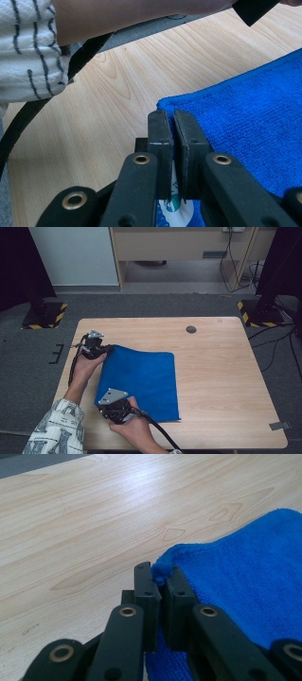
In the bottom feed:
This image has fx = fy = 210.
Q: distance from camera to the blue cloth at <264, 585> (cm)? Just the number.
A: 21.4
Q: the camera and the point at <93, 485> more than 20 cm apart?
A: Yes
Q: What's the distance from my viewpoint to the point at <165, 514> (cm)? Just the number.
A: 25.2
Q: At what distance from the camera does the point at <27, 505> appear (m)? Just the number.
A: 0.230
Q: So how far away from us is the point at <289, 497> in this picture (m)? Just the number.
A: 0.303
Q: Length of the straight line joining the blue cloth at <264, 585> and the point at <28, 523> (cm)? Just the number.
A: 25.8
